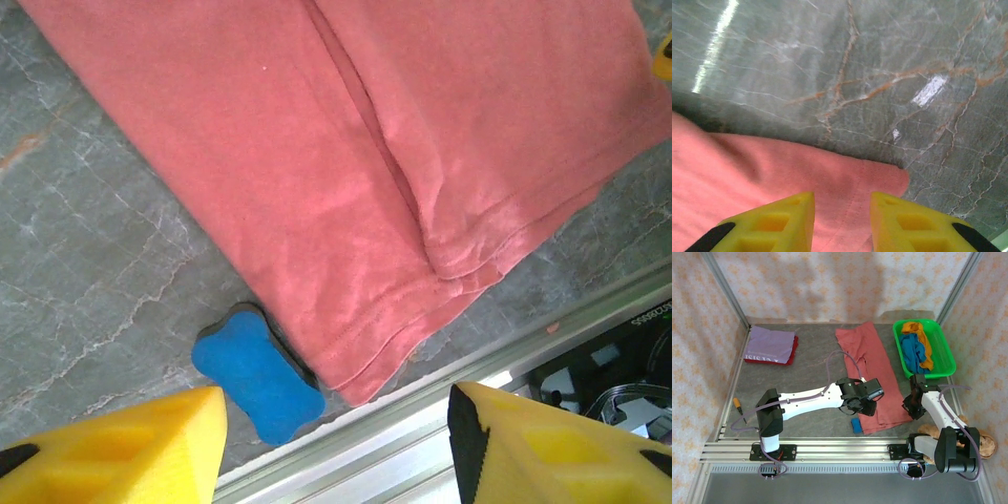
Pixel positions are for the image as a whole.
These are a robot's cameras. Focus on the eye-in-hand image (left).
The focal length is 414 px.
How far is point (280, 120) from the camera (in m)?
0.197
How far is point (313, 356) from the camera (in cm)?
21.1
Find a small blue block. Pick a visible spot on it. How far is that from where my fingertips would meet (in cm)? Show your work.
Where the fingertips would meet: pixel (336, 406), depth ≈ 9.4 cm
Small blue block: pixel (257, 373), depth ≈ 19.6 cm
Forward = object depth − fingertip depth = 19.6 − 9.4 = 10.2 cm
Right of the fingertips ≈ -3.6 cm
Down from the fingertips ≈ 2.3 cm
Total distance = √(forward² + right² + down²) = √(10.2² + (-3.6)² + 2.3²) = 11.1 cm
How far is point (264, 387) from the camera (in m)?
0.198
